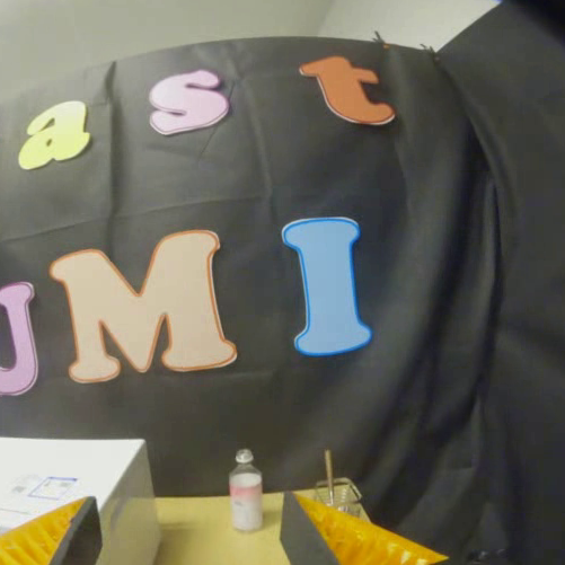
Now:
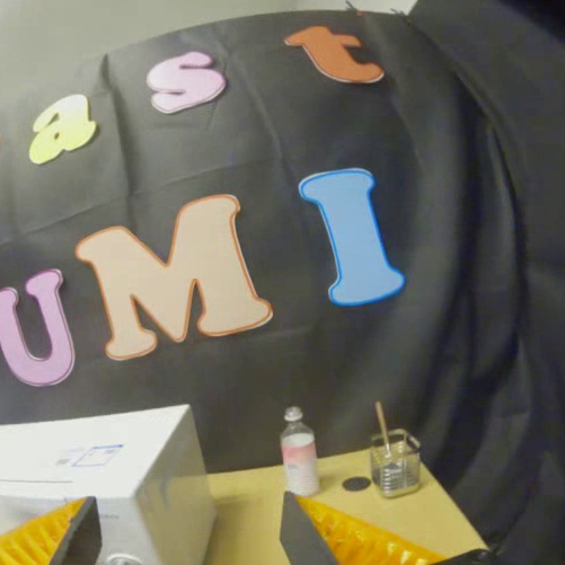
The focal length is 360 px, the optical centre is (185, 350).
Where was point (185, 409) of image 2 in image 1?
[141, 444]
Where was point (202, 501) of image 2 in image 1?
[150, 525]
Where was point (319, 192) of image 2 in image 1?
[302, 238]
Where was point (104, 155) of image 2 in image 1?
[92, 170]
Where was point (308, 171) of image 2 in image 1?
[294, 215]
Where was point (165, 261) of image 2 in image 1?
[137, 290]
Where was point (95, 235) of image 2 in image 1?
[71, 254]
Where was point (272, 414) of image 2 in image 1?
[224, 451]
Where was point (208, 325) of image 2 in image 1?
[171, 359]
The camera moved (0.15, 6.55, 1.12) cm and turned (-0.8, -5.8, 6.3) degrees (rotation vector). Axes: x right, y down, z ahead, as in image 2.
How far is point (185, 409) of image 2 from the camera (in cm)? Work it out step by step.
Same point in image 1: (141, 444)
Lens distortion: too large to triangulate
Estimated depth: about 54.9 cm
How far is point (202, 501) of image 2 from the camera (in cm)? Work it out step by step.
Same point in image 1: (150, 525)
Lens distortion: too large to triangulate
Estimated depth: about 51.2 cm
